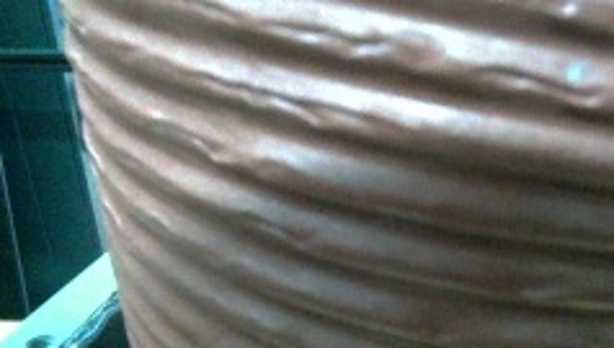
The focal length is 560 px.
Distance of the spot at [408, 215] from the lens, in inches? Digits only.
1.7
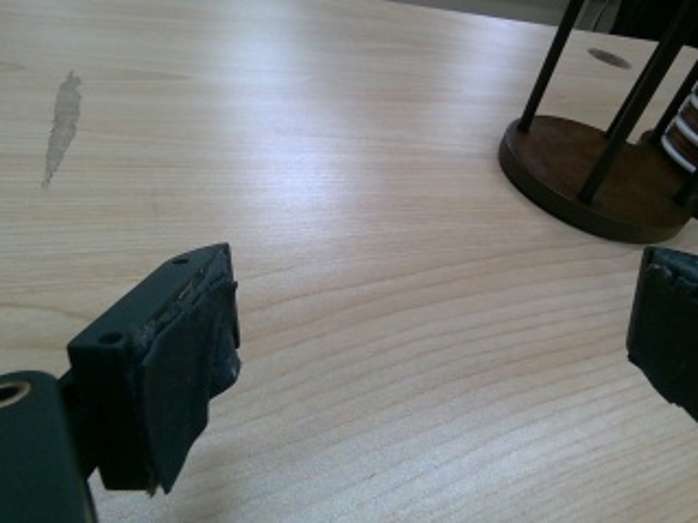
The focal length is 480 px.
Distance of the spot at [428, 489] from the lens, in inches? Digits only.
4.7
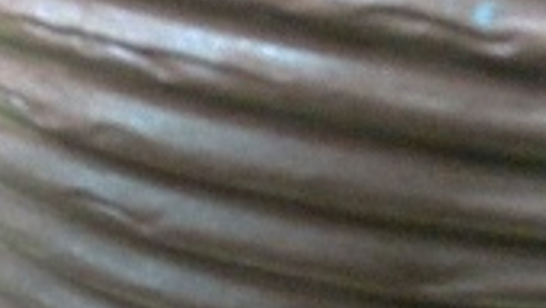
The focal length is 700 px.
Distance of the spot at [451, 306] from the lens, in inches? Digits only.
1.8
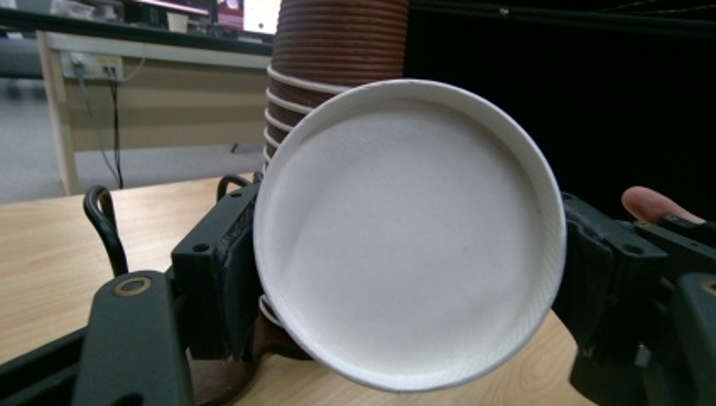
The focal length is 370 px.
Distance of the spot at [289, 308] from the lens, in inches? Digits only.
3.4
